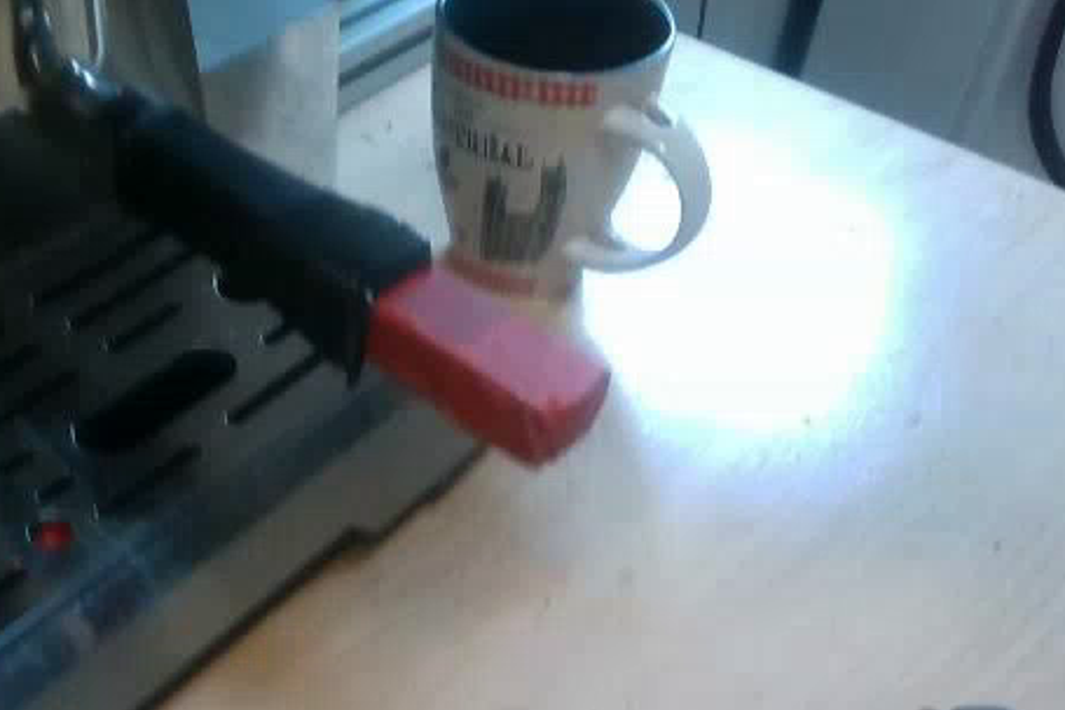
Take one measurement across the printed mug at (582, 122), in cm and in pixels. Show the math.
Actual size ≈ 7.9 cm
Edge pixels: (434, 146), (663, 109)
Size in the image = √((663 − 434)² + (146 − 109)²) = 232 px
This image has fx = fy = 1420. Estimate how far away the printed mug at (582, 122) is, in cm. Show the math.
Depth = focal length × actual size ÷ size in the image = 1420 × 7.9 ÷ 232 = 48.4 cm
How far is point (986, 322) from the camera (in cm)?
54.0
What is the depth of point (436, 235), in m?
0.554
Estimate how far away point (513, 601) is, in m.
0.425
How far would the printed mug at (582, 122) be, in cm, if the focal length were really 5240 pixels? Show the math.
Depth = focal length × actual size ÷ size in the image = 5240 × 7.9 ÷ 232 = 178.4 cm
